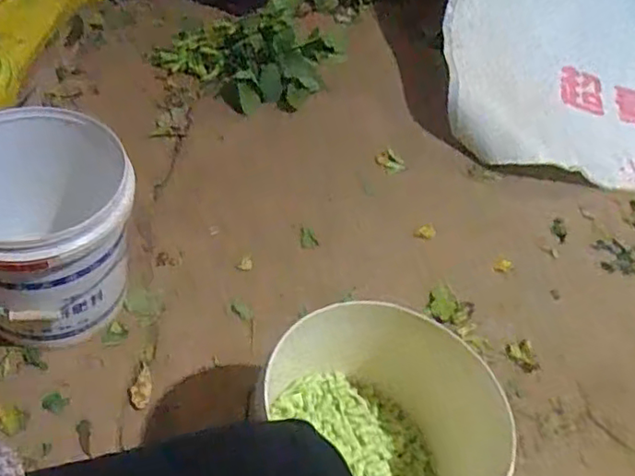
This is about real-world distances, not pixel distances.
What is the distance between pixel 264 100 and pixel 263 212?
0.347 meters

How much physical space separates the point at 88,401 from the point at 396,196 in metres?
0.657

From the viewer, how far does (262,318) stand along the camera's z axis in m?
0.890

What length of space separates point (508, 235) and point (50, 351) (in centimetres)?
80.4

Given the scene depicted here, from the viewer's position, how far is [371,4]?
157.0 cm

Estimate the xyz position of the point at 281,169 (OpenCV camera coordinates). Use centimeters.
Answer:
(-7.2, -12.8, 110.3)

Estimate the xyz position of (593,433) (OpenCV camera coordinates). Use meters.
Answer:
(0.372, 0.272, 0.879)

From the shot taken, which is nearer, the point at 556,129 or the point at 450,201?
the point at 450,201

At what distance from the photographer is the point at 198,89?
1264mm

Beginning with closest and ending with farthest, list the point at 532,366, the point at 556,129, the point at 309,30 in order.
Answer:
the point at 532,366 < the point at 556,129 < the point at 309,30

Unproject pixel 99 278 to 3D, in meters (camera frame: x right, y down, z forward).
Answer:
(-0.291, 0.054, 0.739)

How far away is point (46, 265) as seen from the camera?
63.8 cm

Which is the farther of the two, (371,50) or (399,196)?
(371,50)

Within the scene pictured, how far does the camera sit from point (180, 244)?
0.953 m

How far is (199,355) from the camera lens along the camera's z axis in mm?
837

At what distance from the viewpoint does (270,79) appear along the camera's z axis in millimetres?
1270

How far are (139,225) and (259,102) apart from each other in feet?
1.424

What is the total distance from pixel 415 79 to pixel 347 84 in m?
0.157

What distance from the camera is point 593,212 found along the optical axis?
1.173 meters

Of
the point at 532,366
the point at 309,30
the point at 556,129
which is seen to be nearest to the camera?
the point at 532,366

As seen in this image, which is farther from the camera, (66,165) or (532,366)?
(532,366)

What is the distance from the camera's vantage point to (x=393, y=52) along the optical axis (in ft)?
4.657

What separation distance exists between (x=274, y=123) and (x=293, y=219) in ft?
0.911
